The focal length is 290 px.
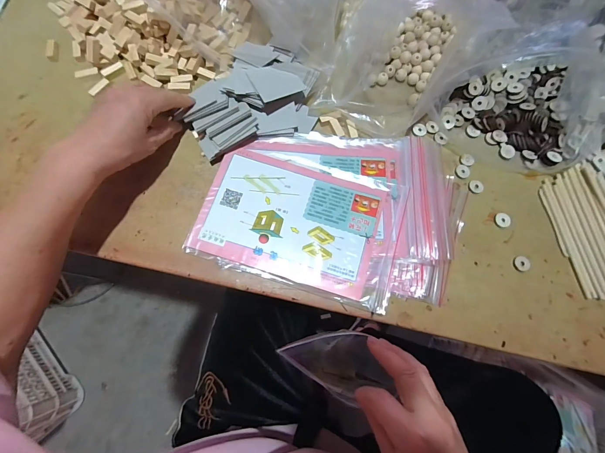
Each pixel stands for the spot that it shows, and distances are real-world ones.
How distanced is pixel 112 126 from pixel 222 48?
21.0cm

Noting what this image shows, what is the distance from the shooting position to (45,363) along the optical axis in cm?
90.3

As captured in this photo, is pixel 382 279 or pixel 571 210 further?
pixel 571 210

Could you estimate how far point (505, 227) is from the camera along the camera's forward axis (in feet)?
1.24

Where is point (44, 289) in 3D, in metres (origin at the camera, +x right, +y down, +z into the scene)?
(-0.252, 0.062, 0.286)

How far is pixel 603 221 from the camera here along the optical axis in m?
0.36

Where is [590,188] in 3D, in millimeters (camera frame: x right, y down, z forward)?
(366, -48, 373)

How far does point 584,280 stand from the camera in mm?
356

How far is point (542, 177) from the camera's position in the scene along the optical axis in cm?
39.7

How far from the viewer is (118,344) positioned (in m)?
0.99

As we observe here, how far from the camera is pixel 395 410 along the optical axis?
25.4 centimetres

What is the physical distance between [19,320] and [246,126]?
11.93 inches

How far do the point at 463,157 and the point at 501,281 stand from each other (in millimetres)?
170

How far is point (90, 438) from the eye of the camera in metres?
0.88

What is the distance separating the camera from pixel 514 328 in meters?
0.34

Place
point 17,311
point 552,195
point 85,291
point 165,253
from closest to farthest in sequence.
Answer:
point 17,311 < point 165,253 < point 552,195 < point 85,291

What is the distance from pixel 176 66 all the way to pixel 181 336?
2.862ft

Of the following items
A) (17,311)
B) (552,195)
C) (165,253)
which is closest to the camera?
(17,311)

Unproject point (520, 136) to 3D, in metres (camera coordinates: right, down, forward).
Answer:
(0.299, -0.123, 0.403)

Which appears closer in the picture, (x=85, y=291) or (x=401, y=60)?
(x=401, y=60)

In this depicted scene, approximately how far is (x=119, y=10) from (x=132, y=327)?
0.94m

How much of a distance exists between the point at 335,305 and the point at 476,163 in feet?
0.90
